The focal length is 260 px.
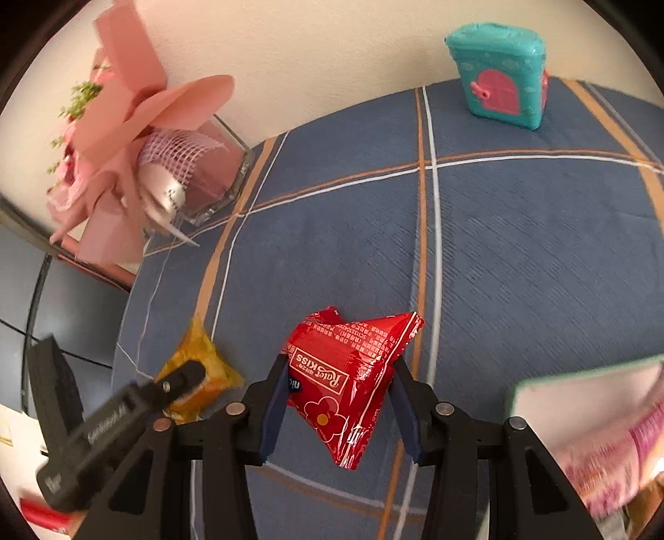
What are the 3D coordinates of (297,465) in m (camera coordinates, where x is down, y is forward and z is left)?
(0.113, 0.138, 0.025)

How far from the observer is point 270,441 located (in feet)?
0.226

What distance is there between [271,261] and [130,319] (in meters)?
0.424

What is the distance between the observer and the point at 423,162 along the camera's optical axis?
0.171 m

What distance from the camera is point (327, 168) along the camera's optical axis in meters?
0.227

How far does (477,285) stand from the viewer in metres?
0.125

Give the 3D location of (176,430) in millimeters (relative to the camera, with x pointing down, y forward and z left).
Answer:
(44, 61, 51)

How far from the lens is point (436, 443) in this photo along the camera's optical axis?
6.0 centimetres

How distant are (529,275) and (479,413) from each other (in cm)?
7.8

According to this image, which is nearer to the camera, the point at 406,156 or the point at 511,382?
the point at 511,382

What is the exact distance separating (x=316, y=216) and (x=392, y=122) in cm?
13.0

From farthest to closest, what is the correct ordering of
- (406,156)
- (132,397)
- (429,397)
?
1. (406,156)
2. (132,397)
3. (429,397)

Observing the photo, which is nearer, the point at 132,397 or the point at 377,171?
the point at 132,397

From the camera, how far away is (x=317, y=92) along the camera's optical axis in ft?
0.841

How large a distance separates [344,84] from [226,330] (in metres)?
0.316

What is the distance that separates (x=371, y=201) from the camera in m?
0.182

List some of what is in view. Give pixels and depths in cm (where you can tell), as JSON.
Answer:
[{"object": "teal box", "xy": [498, 71]}, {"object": "red Rater Kiss packet", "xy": [345, 374], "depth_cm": 9.5}]

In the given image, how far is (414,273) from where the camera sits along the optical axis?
146 mm
